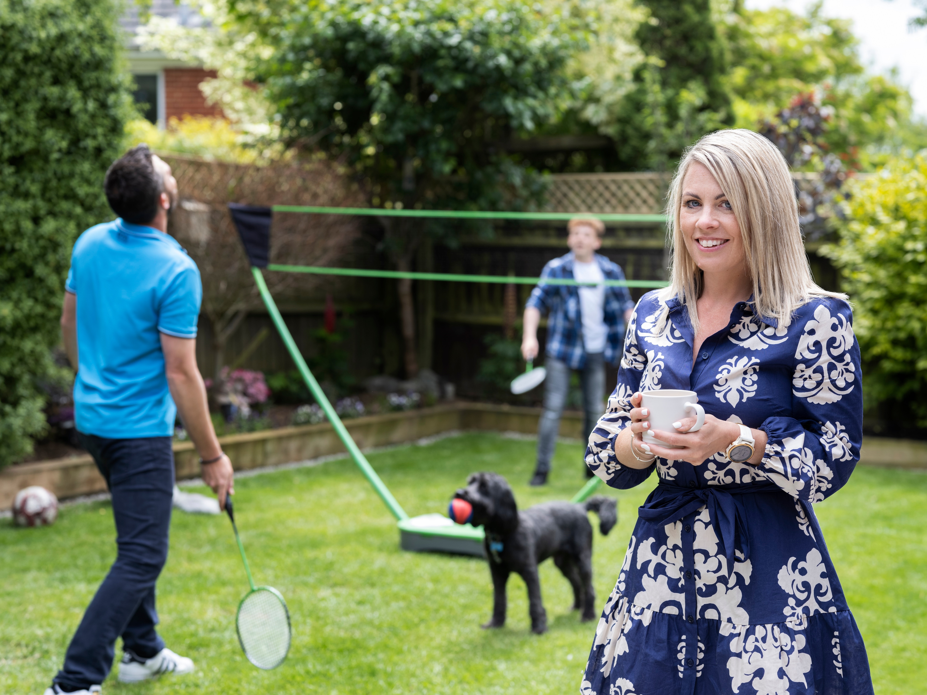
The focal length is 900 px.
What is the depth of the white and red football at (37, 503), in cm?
511.7
